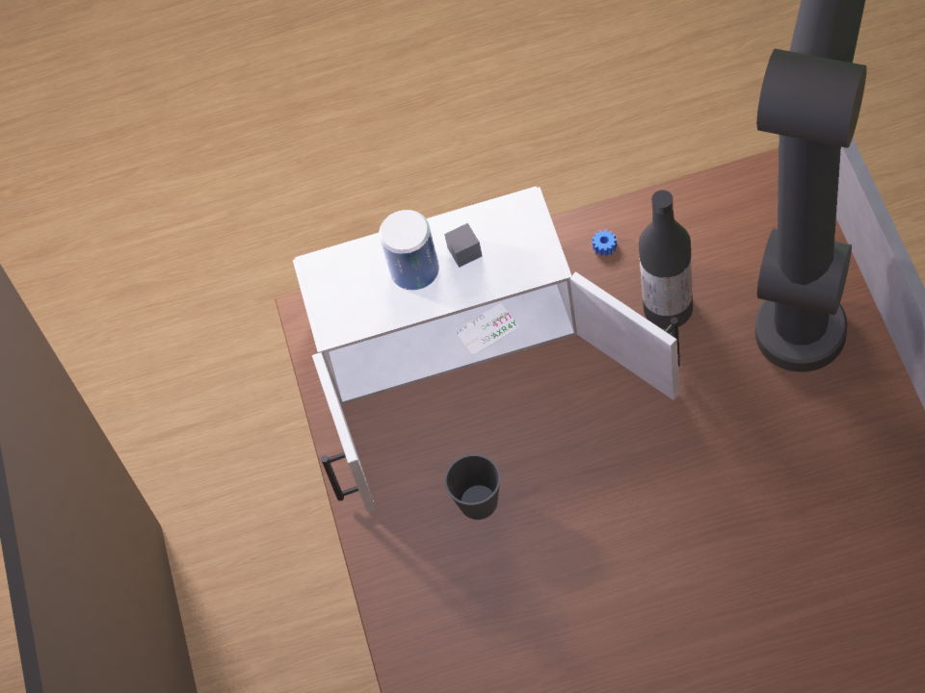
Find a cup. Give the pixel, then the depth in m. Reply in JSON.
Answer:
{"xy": [474, 485], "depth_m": 2.876}

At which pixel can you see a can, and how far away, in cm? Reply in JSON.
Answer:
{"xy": [409, 249], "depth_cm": 276.8}

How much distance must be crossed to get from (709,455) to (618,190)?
3.718 ft

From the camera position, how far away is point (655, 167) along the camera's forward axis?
3.90 meters

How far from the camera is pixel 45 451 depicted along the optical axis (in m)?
2.75

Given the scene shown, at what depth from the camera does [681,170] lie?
3893 mm

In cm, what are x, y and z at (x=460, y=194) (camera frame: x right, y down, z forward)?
(-0.5, -30.6, 392.8)

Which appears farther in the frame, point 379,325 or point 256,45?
point 256,45

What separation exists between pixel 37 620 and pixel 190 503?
1277 mm

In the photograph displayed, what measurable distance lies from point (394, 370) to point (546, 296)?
263 mm

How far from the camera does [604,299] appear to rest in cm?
281.6

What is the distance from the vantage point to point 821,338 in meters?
2.90

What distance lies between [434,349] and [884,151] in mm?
1294

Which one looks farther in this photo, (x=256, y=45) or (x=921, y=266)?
(x=256, y=45)

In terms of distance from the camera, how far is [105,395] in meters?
3.79

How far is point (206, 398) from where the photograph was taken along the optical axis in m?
3.76

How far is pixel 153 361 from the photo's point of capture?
3820 millimetres

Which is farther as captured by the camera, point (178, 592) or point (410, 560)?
point (178, 592)

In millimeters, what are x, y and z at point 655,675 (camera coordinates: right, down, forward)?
(269, 457, 2704)
